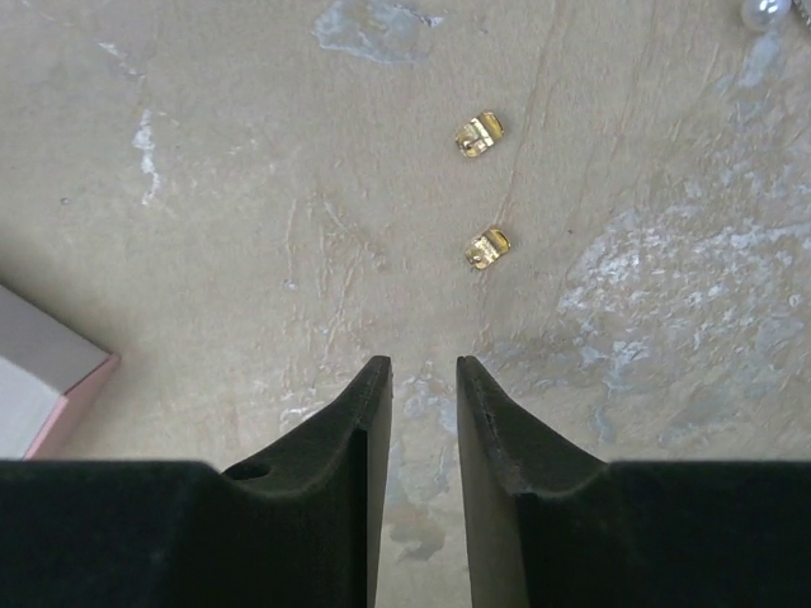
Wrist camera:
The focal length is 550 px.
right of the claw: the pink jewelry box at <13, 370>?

no

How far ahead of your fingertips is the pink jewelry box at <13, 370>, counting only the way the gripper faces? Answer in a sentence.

Depth-wise, along the approach, the pink jewelry box at <13, 370> lies in front of the fingers by 0.011 metres.

